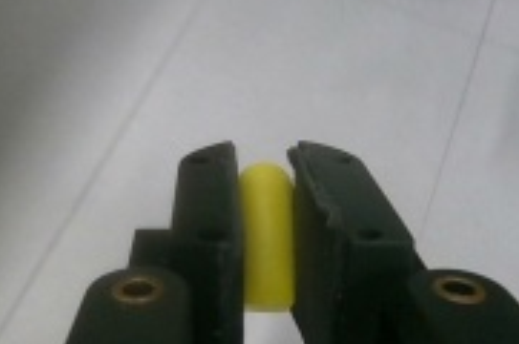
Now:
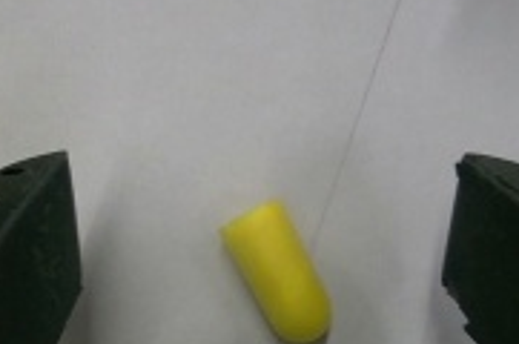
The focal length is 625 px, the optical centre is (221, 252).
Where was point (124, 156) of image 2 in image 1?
hidden
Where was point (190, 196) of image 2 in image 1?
hidden
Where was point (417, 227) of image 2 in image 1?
hidden
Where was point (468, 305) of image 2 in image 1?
on the gripper
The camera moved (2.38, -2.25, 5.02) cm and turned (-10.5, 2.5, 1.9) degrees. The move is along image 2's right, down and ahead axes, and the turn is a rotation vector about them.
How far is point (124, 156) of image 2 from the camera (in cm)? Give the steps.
Match in image 1: hidden, so can't triangulate
Estimated depth ≈ 11.9 cm
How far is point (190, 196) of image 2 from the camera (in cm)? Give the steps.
Match in image 1: hidden, so can't triangulate
Estimated depth ≈ 11.8 cm
